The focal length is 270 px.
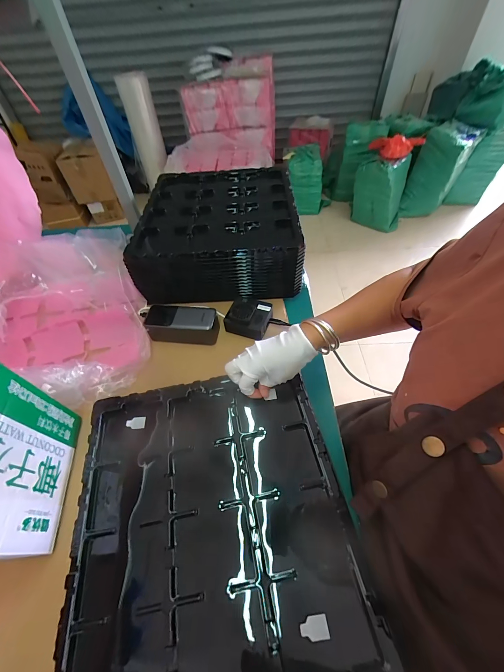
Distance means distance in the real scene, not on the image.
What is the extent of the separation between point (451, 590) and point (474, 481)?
0.299ft

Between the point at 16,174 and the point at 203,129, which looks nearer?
the point at 16,174

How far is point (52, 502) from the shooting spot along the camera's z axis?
0.341 metres

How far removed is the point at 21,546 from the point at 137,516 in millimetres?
118

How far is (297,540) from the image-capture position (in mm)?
650

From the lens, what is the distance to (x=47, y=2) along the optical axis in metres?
0.426

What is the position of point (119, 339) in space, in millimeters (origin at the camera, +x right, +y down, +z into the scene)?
(-254, 7, 520)

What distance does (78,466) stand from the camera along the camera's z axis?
0.379 meters

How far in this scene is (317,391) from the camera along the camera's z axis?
1.465 ft

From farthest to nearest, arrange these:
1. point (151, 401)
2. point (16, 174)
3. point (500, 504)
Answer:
1. point (16, 174)
2. point (151, 401)
3. point (500, 504)

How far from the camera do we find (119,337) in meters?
0.521

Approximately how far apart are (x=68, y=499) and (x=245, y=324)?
1.203 ft

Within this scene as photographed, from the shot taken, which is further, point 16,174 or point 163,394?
point 16,174

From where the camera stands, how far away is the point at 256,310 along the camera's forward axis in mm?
520

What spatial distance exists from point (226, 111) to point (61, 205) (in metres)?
1.383

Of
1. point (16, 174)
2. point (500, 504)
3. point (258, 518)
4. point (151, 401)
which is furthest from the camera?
point (16, 174)

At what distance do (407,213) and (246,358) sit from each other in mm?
2350

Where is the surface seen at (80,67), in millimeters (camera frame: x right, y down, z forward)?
(-300, -468, 486)

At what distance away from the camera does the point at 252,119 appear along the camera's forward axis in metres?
2.098

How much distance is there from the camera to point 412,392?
0.273 metres

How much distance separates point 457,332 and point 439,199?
249.8cm

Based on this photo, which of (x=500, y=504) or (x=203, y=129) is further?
(x=203, y=129)

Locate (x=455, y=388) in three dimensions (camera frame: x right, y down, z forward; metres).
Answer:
(0.171, 0.045, 0.233)
